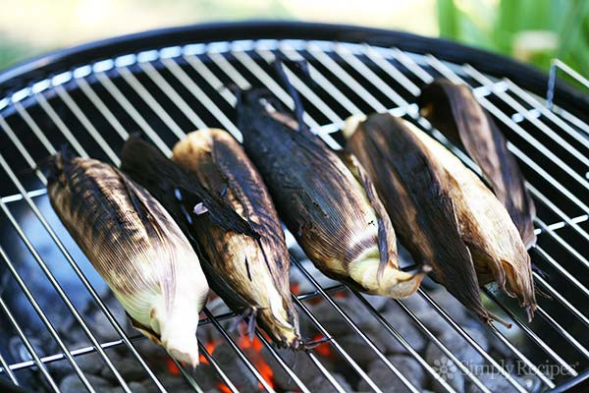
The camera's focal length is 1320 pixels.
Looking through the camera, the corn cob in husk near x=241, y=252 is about 43 inches away.
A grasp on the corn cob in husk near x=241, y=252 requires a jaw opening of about 3 inches.
